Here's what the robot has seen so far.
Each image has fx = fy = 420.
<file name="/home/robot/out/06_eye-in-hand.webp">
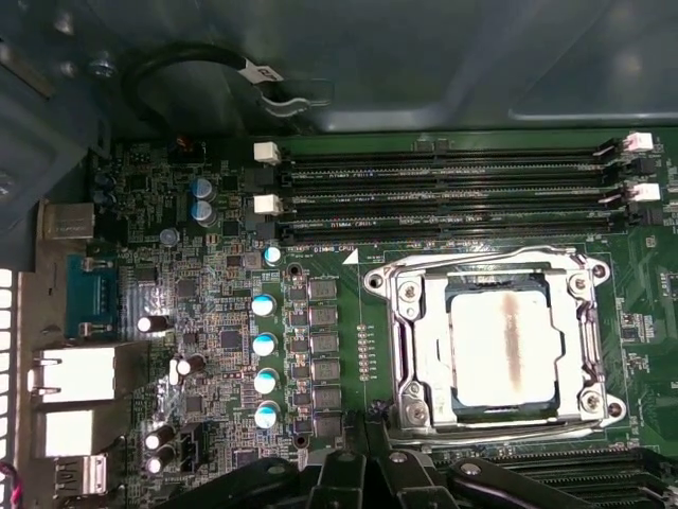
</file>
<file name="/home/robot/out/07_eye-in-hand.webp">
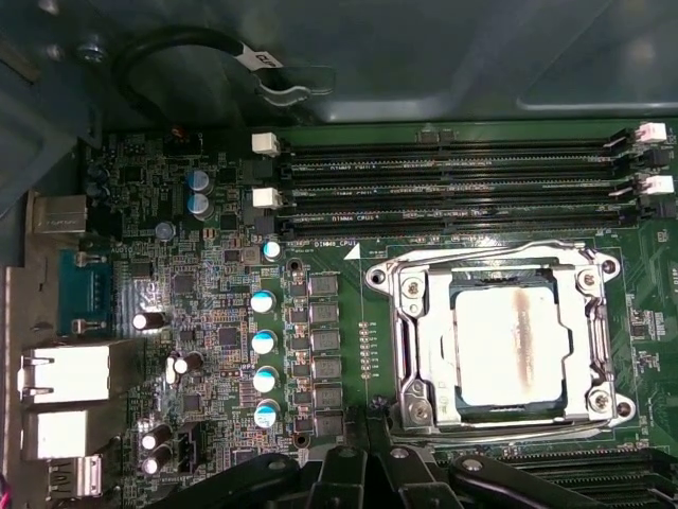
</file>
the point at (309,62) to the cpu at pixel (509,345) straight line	4.8 inches
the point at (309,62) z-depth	5.3 inches
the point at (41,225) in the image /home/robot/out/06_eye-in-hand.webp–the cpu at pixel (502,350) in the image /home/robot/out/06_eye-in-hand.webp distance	6.8 inches
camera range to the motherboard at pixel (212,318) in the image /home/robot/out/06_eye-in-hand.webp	6.6 inches
